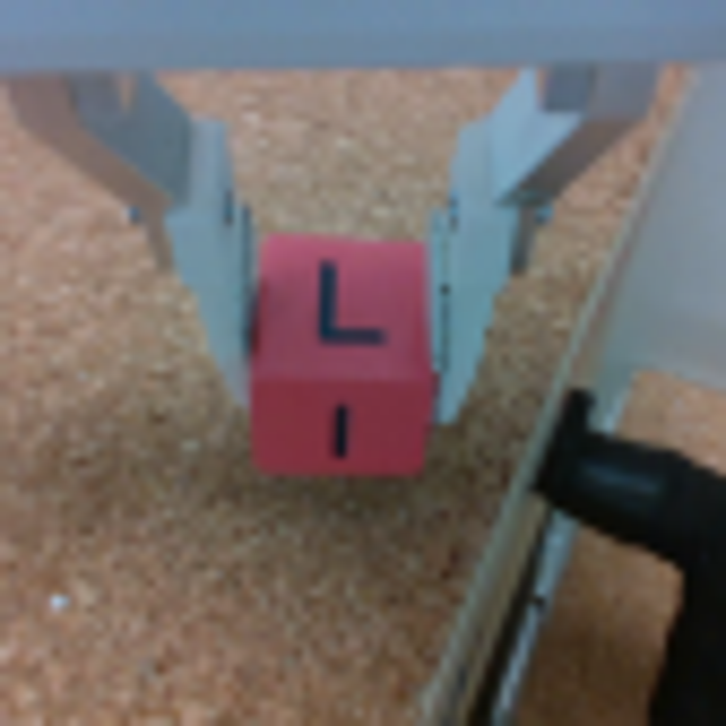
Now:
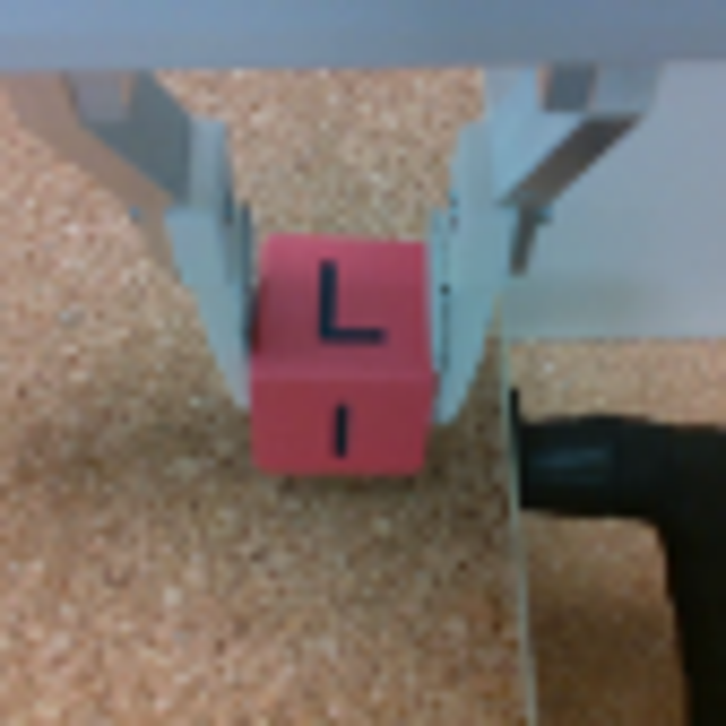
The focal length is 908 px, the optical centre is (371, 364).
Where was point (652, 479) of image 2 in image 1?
[693, 526]
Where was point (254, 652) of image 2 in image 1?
[237, 518]
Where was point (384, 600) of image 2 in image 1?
[363, 518]
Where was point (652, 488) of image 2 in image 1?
[690, 534]
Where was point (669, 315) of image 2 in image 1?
out of view
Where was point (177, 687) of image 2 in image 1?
[165, 520]
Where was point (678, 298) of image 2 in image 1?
out of view
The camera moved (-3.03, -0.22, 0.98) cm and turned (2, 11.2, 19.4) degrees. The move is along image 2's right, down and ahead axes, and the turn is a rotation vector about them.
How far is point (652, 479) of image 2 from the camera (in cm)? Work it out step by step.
Same point in image 1: (693, 526)
Lens distortion: small
Corrected for the turn = (693, 526) rotated by (-2, -11.2, -19.4) degrees = (546, 467)
Parallax in x = 546 − 652 = -106 px
Pixels from centre = 546 − 371 = 175 px
Depth = (focal length × move right − pixels from centre × move ahead) ÷ parallax = (908 × (-3.03) − 175 × 0.98) ÷ (-106) = (-2751.24 − 171.5) ÷ (-106) = -2922.74 ÷ (-106) = 27.6 cm
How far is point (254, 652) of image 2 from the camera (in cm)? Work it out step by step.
Same point in image 1: (237, 518)
Lens distortion: small
Corrected for the turn = (237, 518) rotated by (-2, -11.2, -19.4) degrees = (118, 626)
Parallax in x = 118 − 254 = -136 px
Pixels from centre = 118 − 371 = -253 px
Depth = (focal length × move right − pixels from centre × move ahead) ÷ parallax = (908 × (-3.03) − (-253) × 0.98) ÷ (-136) = (-2751.24 − (-247.94)) ÷ (-136) = -2503.3 ÷ (-136) = 18.4 cm
